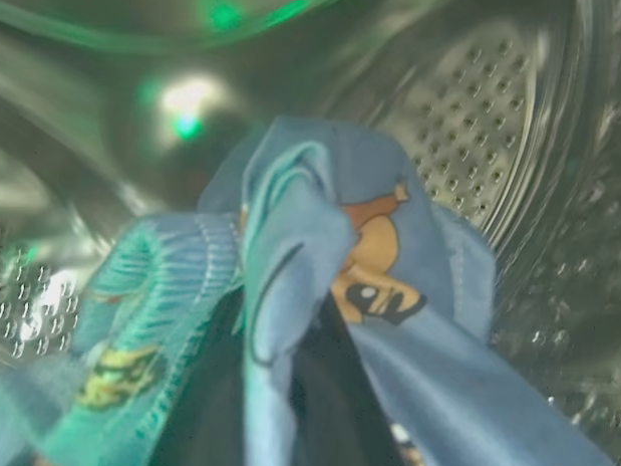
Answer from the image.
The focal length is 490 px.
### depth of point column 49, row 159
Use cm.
The camera is 30.0 centimetres from point column 49, row 159.

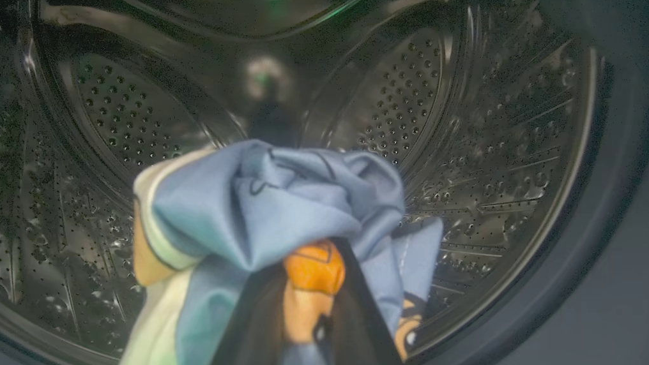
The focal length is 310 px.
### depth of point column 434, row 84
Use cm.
The camera is 42.4 centimetres from point column 434, row 84.

